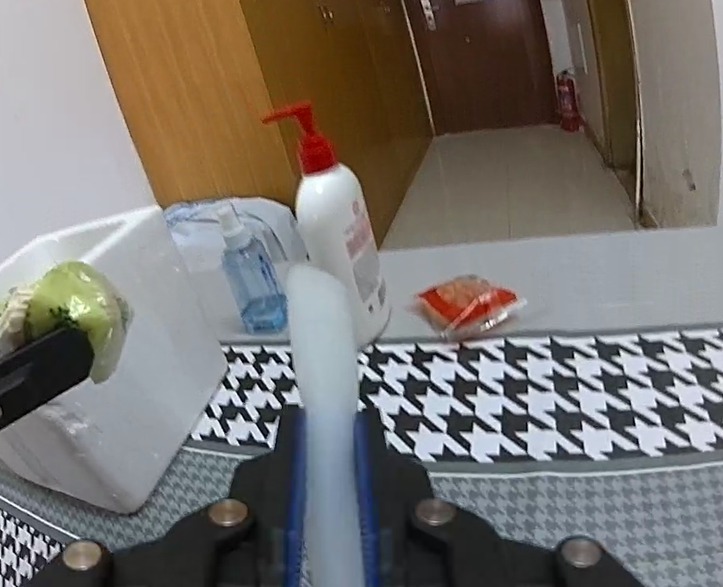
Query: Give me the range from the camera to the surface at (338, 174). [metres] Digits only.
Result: 0.344
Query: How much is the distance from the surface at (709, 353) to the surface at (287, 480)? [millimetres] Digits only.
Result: 334
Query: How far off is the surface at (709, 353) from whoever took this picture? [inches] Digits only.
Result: 11.2
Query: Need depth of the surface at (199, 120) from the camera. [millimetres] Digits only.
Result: 1431
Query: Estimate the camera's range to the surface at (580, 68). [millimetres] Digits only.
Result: 2766
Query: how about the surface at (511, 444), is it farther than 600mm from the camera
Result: no
